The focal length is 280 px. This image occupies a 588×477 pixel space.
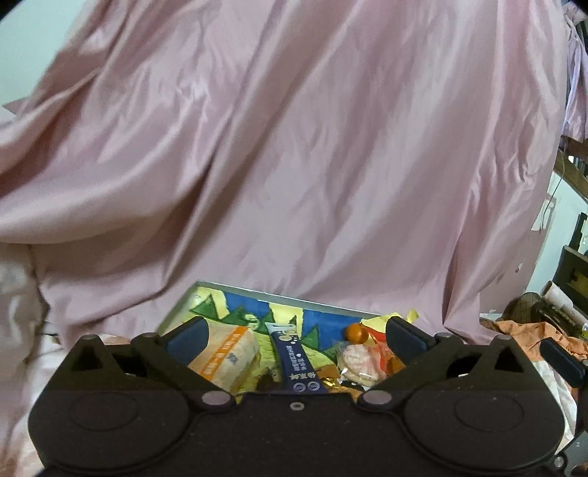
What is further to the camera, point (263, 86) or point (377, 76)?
point (377, 76)

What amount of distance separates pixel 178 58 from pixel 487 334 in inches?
31.47

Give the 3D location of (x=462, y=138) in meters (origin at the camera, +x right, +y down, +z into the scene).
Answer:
(0.305, -0.213, 0.407)

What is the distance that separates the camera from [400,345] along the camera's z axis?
114 mm

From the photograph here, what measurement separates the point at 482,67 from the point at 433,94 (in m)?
0.155

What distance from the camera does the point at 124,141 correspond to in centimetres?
27.8

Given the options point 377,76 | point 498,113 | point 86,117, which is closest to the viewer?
point 86,117

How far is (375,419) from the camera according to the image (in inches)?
2.12

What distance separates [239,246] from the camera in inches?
17.59

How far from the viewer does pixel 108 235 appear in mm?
256

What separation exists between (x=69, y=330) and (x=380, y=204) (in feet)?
1.605

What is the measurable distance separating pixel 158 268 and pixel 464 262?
0.614m

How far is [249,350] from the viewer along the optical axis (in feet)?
0.858

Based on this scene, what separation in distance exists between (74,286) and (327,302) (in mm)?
417

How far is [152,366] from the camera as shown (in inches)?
2.58

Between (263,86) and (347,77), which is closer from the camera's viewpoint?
(263,86)

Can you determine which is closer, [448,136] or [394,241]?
[448,136]

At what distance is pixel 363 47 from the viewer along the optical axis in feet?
1.233

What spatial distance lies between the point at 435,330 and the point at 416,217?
270 mm

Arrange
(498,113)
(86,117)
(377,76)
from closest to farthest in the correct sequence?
(86,117), (377,76), (498,113)

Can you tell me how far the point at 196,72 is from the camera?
12.48 inches

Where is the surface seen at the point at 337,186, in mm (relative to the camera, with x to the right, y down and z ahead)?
(65, -109, 431)

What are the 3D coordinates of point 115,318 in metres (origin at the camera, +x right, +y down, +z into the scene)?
(-0.238, 0.085, 0.297)
